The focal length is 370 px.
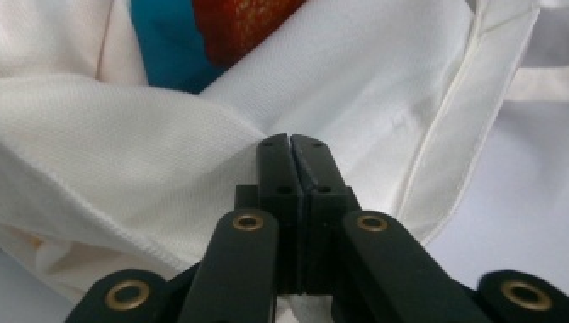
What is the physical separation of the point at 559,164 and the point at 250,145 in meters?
0.226

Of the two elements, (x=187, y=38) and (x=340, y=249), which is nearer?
(x=340, y=249)

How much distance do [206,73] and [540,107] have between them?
0.777ft

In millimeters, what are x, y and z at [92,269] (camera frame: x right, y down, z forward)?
(-58, 33, 106)

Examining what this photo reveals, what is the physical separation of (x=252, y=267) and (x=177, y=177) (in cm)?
5.1

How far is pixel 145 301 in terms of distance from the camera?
0.057m

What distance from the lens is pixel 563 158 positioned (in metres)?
0.246

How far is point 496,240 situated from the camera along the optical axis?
0.194 m

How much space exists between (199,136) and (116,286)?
5.4cm

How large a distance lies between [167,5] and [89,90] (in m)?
0.044

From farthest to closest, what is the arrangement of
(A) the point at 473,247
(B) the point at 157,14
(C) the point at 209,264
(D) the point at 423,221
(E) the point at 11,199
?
(A) the point at 473,247, (D) the point at 423,221, (B) the point at 157,14, (E) the point at 11,199, (C) the point at 209,264

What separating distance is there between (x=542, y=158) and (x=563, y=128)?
0.042 meters

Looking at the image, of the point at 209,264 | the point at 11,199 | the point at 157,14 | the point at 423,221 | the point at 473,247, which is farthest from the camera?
the point at 473,247

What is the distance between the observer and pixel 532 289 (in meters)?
0.062

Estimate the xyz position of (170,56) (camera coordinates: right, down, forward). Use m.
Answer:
(-0.045, -0.041, 0.143)

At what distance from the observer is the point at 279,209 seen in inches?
3.21

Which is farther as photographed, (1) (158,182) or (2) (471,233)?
(2) (471,233)

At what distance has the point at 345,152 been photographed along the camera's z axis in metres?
0.141

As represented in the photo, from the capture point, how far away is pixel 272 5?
135 millimetres

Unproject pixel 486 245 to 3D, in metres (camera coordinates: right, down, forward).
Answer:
(0.102, 0.043, 0.190)

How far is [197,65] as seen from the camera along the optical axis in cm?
15.1

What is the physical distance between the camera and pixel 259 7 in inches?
5.17

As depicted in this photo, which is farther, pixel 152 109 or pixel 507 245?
pixel 507 245
